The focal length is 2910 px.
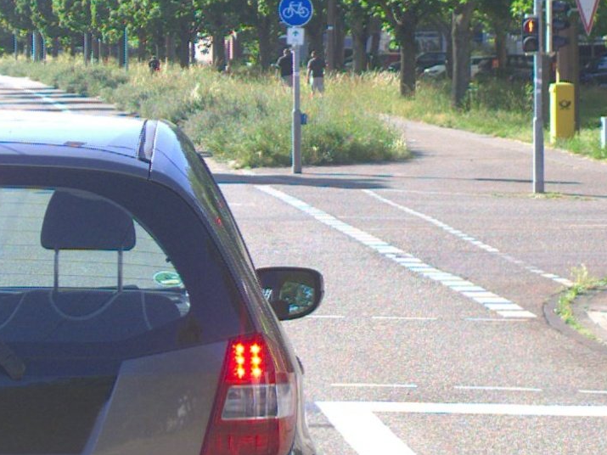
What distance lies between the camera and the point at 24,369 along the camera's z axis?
23.7 ft

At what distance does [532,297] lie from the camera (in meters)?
24.4

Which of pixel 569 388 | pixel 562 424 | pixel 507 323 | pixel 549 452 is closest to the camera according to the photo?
pixel 549 452

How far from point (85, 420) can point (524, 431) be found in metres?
8.82

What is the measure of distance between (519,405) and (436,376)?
1649mm

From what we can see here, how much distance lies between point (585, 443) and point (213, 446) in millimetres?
8552

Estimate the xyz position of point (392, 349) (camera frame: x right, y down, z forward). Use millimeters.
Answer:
(582, 792, 19183)

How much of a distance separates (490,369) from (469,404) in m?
2.35

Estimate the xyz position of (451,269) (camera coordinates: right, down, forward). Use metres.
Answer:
(1.40, 0.40, 27.86)

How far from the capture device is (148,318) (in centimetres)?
719

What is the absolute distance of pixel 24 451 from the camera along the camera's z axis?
19.1 ft

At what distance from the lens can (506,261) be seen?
2901 centimetres

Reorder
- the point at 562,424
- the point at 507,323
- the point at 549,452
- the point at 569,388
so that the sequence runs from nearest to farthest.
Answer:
the point at 549,452
the point at 562,424
the point at 569,388
the point at 507,323

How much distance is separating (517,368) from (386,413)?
10.3ft

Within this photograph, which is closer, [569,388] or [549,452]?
[549,452]

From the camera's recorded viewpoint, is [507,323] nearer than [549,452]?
No

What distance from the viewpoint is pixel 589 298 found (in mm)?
23950

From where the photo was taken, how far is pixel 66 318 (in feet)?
23.5

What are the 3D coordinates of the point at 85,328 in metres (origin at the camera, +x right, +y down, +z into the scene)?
(-0.54, 0.25, 7.19)

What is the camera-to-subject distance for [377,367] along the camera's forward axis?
703 inches

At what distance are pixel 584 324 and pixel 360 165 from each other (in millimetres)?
30929

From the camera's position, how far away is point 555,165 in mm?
51974
